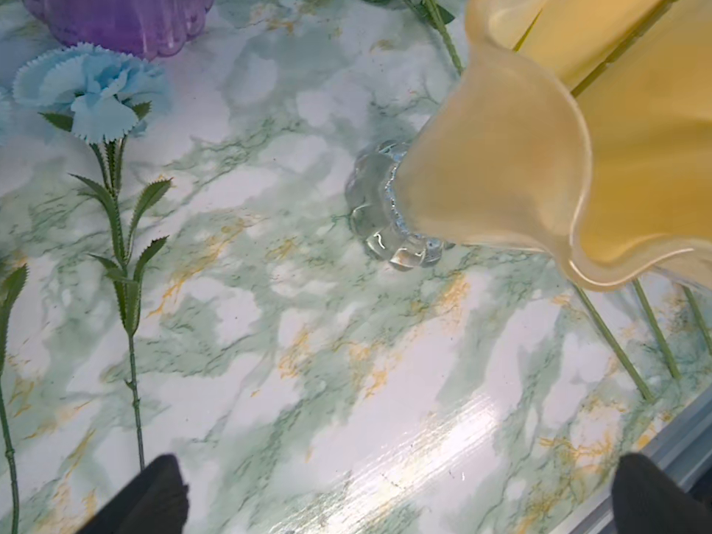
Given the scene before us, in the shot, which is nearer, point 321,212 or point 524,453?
point 321,212

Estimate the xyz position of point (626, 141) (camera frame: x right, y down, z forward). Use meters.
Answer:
(0.132, -0.057, 0.226)

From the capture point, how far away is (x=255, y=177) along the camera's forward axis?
331mm

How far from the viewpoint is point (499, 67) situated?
147mm

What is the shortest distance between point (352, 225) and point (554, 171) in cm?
21.4

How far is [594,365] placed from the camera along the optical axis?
1.358 ft

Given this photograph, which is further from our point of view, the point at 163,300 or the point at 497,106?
the point at 163,300

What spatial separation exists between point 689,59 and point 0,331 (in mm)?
350

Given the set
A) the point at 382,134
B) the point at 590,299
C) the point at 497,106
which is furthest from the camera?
the point at 590,299

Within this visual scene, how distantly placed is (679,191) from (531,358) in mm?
218

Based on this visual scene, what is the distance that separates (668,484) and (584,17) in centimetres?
18.9

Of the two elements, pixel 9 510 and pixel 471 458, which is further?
pixel 471 458

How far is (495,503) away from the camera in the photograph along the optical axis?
1.226 feet

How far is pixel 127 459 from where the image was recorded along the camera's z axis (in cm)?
29.9

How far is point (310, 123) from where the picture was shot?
1.138ft

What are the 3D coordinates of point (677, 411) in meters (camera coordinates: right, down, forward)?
(0.289, 0.119, 0.441)

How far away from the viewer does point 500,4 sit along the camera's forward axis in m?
0.140

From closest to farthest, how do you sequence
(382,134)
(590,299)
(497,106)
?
(497,106), (382,134), (590,299)

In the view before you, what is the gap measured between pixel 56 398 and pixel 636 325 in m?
0.437

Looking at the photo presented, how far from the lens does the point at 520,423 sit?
15.22 inches

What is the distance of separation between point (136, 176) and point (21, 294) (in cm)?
8.4

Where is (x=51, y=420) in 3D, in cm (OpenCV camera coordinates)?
(-16.1, 7.4, 28.9)

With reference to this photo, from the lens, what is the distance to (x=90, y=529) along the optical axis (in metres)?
0.085
